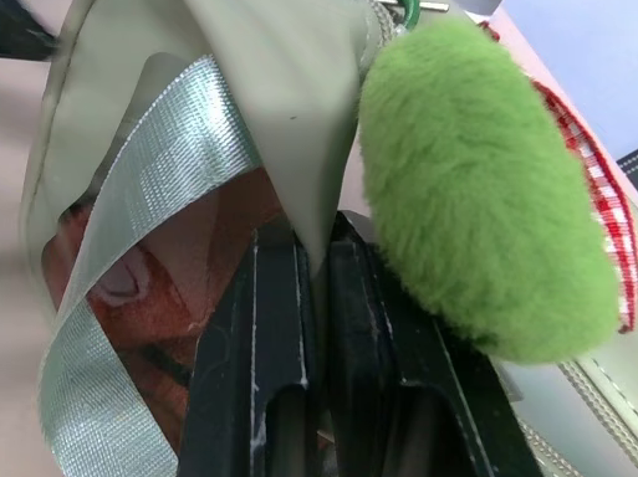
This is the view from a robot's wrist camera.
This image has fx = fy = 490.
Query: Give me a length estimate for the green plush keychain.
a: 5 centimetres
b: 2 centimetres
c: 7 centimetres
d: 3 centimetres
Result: a
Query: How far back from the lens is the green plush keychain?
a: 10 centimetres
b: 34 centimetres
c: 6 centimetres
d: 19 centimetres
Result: c
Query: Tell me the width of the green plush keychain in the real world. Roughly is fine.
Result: 3 centimetres
